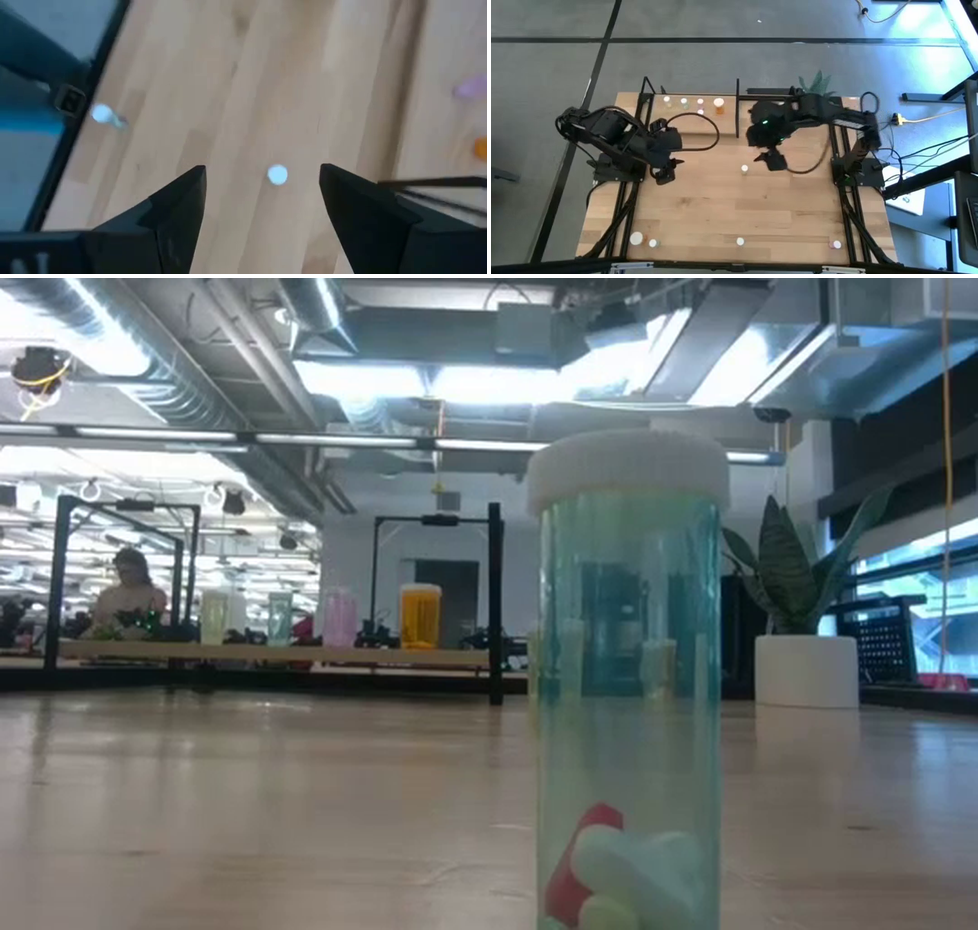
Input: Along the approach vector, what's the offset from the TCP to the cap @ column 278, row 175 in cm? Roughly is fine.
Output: 20
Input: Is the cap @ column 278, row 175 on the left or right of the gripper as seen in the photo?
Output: right
